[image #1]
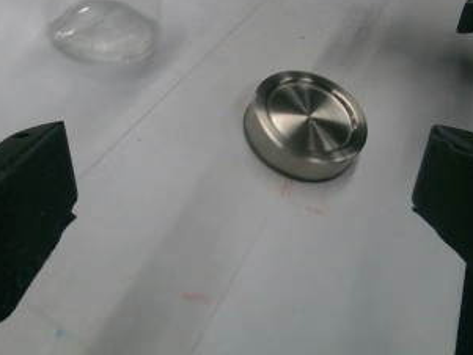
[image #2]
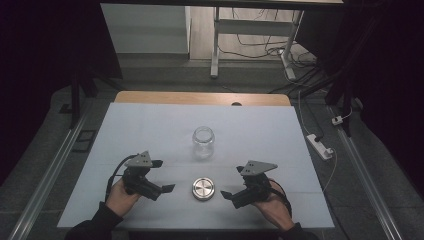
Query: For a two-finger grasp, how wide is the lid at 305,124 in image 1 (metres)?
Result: 0.070 meters
